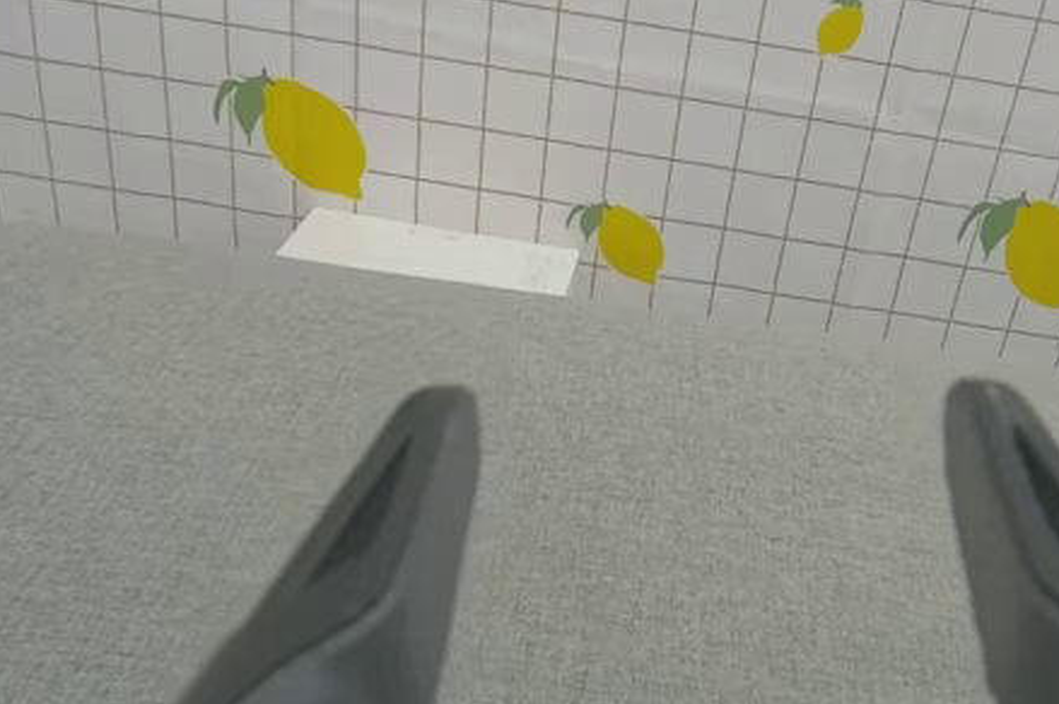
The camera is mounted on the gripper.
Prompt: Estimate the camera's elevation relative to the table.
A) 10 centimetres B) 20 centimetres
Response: B) 20 centimetres

